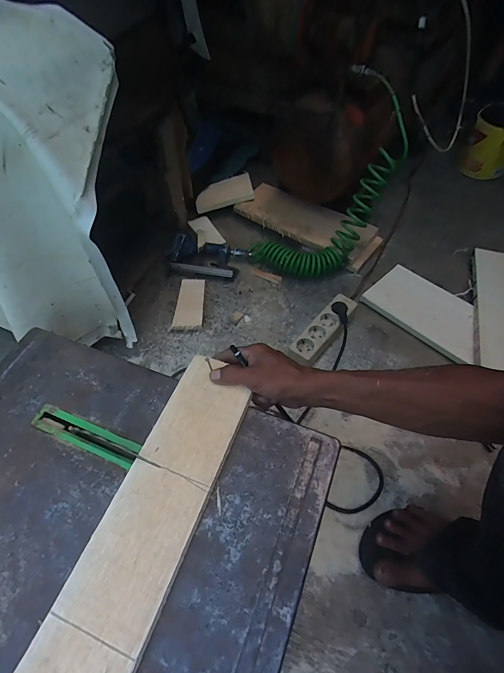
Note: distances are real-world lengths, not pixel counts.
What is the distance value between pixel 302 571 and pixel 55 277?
58.2cm

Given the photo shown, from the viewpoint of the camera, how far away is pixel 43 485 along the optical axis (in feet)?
1.34

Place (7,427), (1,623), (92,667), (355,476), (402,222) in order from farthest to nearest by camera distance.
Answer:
(402,222) → (355,476) → (7,427) → (1,623) → (92,667)

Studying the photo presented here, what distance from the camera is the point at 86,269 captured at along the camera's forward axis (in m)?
0.63

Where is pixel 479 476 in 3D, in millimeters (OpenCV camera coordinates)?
(389, 239, 589)

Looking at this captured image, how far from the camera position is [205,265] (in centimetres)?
91.8

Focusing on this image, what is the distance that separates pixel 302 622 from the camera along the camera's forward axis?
1.672 feet

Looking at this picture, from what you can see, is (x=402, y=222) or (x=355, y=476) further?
(x=402, y=222)

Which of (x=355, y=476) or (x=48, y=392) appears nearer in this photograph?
(x=48, y=392)

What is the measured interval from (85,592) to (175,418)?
0.19m

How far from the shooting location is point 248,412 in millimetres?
446

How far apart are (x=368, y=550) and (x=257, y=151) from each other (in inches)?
43.72

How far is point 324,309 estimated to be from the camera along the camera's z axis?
2.554 ft

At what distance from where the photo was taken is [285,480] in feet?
1.31

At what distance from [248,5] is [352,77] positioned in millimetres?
485

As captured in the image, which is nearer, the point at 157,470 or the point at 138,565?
the point at 138,565

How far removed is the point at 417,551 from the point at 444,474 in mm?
146

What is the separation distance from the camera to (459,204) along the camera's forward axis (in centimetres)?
96.1

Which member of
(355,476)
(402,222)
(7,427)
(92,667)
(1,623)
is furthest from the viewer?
(402,222)

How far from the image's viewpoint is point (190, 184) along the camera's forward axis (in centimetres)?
96.6

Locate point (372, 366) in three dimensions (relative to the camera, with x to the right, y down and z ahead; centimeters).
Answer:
(25.8, 6.4, 73.4)

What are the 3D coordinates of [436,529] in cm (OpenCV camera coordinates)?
(28.5, 29.8, 53.0)

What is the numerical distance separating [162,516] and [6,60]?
56.9 centimetres
